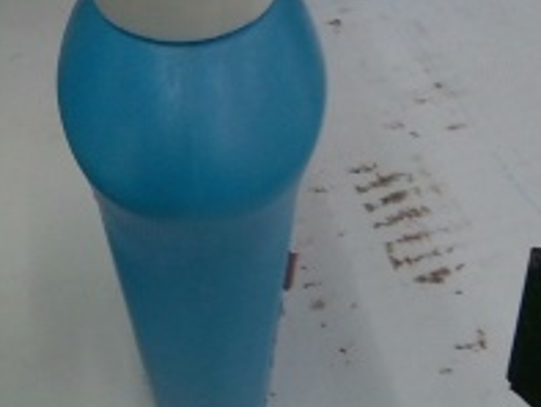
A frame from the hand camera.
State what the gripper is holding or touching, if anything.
The gripper doesn't appear to be holding or touching anything.
Between the point at 39,59 and the point at 223,306, which is nearer the lens?
The point at 223,306.
Does the gap between the lens and the point at 468,103 exceed 60 cm? Reply YES or NO.
NO.
Relative to the point at 267,75, how far back does the point at 28,39 sit? (Unit: cm)
25.3 cm.
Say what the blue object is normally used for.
holding liquid, such as a drink
Is the camera more than 6 cm away from the bottle at 193,213? Reply YES or NO.
YES.
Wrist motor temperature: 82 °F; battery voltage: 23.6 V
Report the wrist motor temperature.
The wrist motor temperature is 82 °F.
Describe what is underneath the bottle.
a white surface with brown marks
